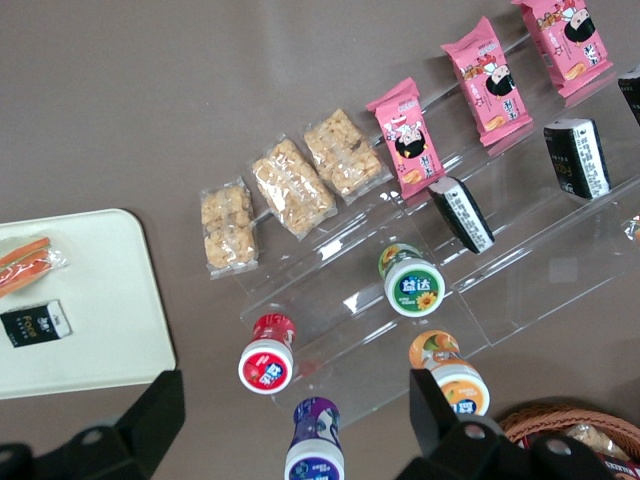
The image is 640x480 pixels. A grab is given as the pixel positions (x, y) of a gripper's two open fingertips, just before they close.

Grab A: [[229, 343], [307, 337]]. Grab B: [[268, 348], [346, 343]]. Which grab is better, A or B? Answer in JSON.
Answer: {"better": "A", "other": "finger_hits_object"}

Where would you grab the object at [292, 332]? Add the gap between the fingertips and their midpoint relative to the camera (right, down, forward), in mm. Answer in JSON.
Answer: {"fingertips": [[232, 356], [306, 345]], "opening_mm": 83, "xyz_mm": [-60, 120, 417]}

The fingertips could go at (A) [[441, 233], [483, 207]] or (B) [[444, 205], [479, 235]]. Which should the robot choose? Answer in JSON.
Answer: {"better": "A", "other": "too_narrow"}

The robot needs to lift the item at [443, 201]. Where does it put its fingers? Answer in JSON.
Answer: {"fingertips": [[436, 227], [480, 200]]}

